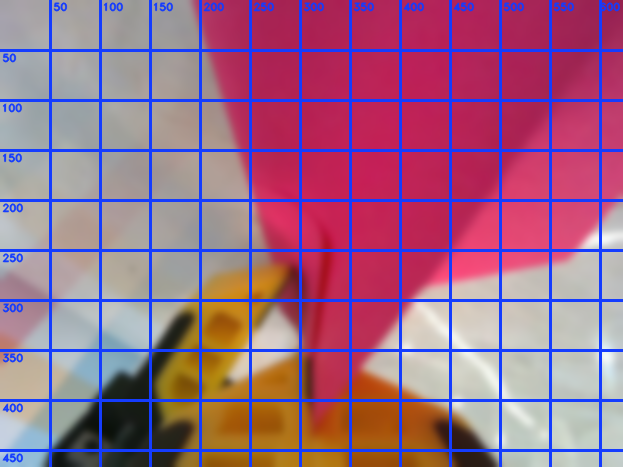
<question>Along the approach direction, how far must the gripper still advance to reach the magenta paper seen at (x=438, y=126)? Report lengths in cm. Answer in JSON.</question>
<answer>{"value_cm": 1.4}</answer>
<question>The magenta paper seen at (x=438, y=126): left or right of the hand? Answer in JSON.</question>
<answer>{"value": "right"}</answer>
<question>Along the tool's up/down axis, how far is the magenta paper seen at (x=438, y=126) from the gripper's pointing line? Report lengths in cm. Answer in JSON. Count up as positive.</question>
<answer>{"up_cm": 5.7}</answer>
